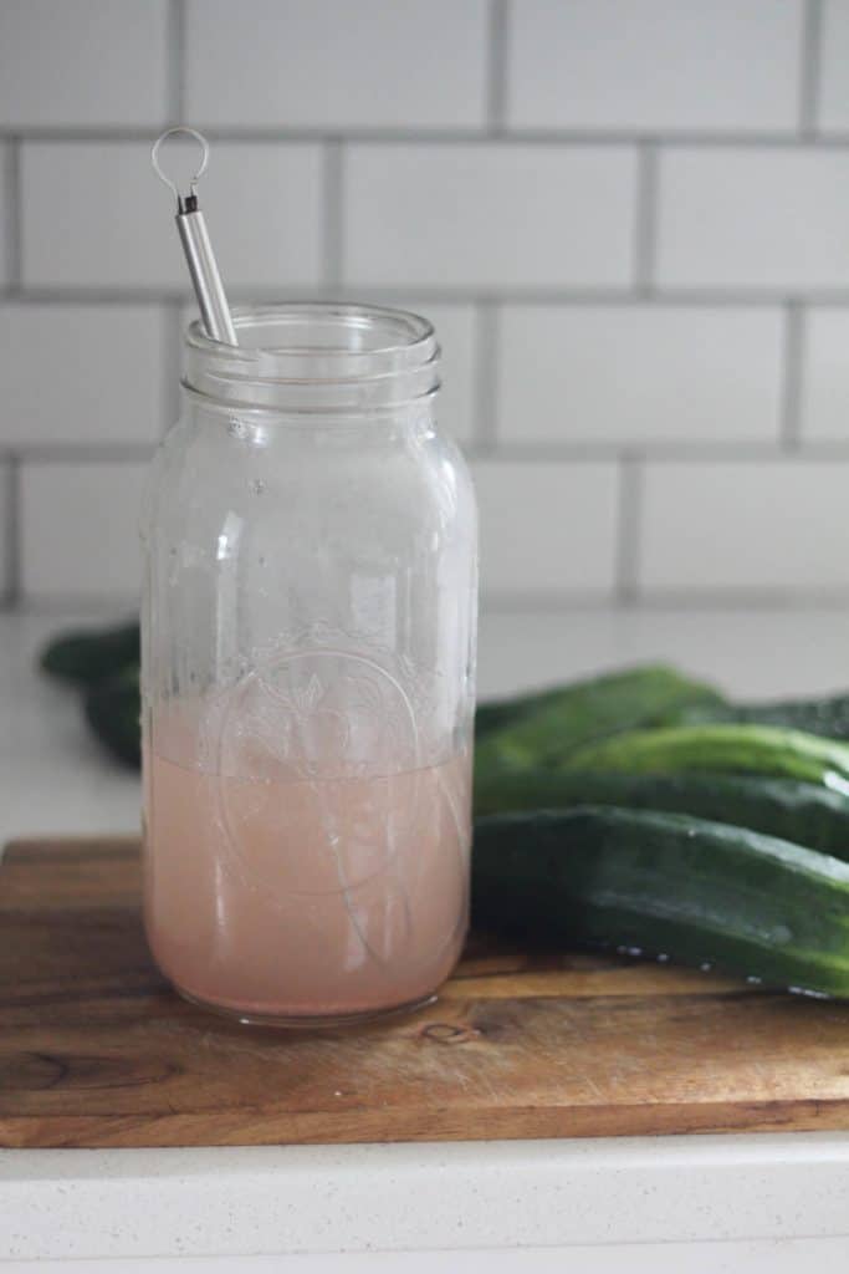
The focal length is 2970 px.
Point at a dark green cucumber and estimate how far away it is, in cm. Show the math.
Pixel: (583, 714)
Endpoints: (479, 743), (710, 687)
Apparent size = sqrt((710 - 479)**2 + (743 - 687)**2) = 238 px
Real size ~ 10.2 cm
Distance from the camera = focal length * real size / apparent size = 2970 * 10.2 / 238 = 127.3 cm
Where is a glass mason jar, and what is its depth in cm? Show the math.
Pixel: (311, 671)
Endpoints: (306, 1022), (316, 304)
Apparent size = sqrt((316 - 306)**2 + (1022 - 304)**2) = 718 px
Real size ~ 23.8 cm
Distance from the camera = focal length * real size / apparent size = 2970 * 23.8 / 718 = 98.4 cm
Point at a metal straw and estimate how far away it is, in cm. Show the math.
Pixel: (199, 245)
Endpoints: (170, 130), (224, 344)
Apparent size = sqrt((224 - 170)**2 + (344 - 130)**2) = 221 px
Real size ~ 7.2 cm
Distance from the camera = focal length * real size / apparent size = 2970 * 7.2 / 221 = 96.8 cm
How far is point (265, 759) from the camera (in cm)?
97.4
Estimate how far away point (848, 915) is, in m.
0.991
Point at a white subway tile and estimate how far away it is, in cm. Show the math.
Pixel: (137, 215)
Endpoints: (24, 215), (320, 215)
Apparent size = 320 - 24 = 296 px
Real size ~ 14.5 cm
Distance from the camera = focal length * real size / apparent size = 2970 * 14.5 / 296 = 145.5 cm
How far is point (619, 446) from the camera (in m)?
1.524
